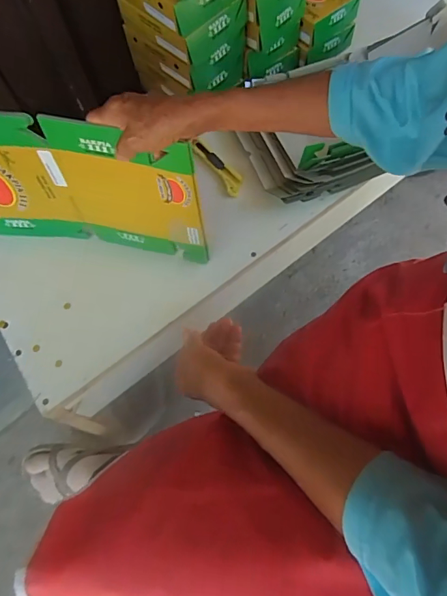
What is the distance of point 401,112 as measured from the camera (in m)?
0.373

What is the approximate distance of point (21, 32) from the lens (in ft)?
1.982

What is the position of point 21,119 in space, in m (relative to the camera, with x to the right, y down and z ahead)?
(-0.226, -0.203, 0.479)

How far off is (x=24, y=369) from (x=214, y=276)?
280 mm

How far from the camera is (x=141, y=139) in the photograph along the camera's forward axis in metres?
0.427

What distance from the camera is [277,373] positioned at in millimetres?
500

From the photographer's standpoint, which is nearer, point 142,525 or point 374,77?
point 374,77

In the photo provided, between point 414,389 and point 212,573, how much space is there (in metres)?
0.216

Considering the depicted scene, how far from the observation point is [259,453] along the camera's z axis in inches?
17.44

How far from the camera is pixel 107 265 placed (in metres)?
0.687

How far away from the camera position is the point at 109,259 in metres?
0.690

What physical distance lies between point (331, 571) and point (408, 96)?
381mm

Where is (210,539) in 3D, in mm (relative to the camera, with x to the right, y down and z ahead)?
(-9, 180, 401)

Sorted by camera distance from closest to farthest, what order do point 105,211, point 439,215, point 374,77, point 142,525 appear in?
point 374,77, point 142,525, point 105,211, point 439,215

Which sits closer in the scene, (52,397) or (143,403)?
(52,397)

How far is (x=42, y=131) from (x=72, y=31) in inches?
9.65

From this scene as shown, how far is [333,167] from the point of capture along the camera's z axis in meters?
0.666

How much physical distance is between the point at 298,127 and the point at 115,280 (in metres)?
0.376

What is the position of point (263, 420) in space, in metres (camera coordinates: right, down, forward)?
(0.037, 0.103, 0.438)

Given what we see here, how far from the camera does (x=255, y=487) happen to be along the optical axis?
0.423 m

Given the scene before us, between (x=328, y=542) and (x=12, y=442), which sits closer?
(x=328, y=542)

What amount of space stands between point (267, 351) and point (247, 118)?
2.245ft

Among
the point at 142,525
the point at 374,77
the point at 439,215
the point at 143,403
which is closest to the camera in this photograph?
the point at 374,77
